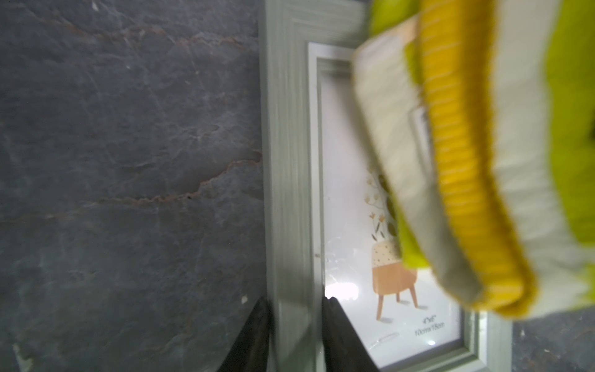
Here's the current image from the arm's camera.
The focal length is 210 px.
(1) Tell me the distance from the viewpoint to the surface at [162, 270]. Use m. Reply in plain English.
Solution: It's about 0.088 meters away.
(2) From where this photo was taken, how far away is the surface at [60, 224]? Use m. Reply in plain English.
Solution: The camera is 0.078 meters from the surface at [60, 224].
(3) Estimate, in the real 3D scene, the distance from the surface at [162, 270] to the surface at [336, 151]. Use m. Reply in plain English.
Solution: Best guess: 0.089 meters.
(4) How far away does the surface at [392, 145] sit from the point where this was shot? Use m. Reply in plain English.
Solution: Approximately 0.081 meters.
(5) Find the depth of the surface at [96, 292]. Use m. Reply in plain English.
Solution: Roughly 0.082 meters from the viewpoint.
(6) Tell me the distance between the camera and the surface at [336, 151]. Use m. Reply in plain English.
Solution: Its depth is about 0.094 meters.
